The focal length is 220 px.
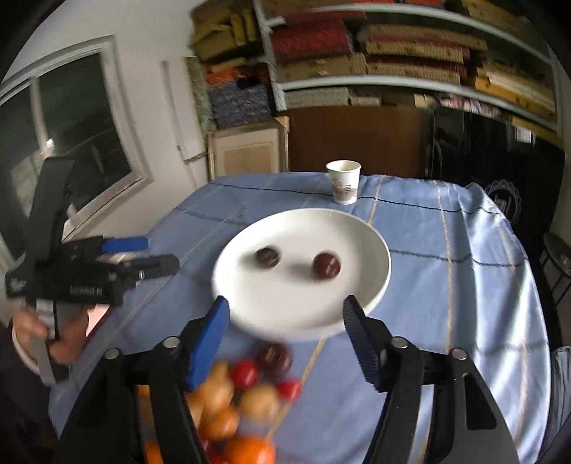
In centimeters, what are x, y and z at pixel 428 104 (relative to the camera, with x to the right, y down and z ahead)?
(78.9, -78.0, 85.6)

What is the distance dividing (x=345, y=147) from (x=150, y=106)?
1.294 meters

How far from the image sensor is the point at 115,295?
0.103 metres

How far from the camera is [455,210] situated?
0.382m

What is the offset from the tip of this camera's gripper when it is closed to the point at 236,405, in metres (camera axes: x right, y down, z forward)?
(-0.052, 0.129, 0.046)

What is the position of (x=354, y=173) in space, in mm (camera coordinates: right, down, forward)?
(137, -143, 416)

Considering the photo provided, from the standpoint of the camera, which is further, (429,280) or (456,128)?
(456,128)

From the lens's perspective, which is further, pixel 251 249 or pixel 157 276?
pixel 251 249

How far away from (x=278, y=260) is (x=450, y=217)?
36.8cm

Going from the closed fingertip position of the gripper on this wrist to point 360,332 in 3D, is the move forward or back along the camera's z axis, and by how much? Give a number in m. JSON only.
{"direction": "back", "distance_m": 0.039}

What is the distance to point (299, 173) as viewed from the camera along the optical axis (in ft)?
2.056

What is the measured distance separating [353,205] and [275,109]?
1.172 m

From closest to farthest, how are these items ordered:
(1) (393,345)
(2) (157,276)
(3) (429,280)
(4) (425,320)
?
(1) (393,345)
(2) (157,276)
(4) (425,320)
(3) (429,280)

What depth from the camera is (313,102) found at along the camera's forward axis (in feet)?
3.690

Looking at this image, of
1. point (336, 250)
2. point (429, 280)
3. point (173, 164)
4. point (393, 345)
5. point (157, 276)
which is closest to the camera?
point (393, 345)

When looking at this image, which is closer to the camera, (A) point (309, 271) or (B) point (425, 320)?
(B) point (425, 320)

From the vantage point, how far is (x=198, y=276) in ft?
1.193

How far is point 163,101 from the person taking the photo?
108.6cm

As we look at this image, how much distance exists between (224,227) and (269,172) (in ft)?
3.232

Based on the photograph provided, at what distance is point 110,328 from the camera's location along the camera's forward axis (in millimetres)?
287

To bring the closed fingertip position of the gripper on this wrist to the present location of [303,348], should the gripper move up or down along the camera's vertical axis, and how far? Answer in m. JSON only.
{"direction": "down", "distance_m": 0.087}

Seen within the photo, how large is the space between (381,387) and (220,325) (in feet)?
0.265

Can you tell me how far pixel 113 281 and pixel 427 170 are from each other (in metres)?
1.345

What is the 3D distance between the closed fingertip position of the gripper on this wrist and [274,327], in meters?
0.131

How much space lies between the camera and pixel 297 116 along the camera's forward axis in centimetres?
117.6

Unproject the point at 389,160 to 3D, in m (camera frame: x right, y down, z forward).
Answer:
(0.580, -0.473, 1.092)

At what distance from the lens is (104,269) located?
0.365 ft
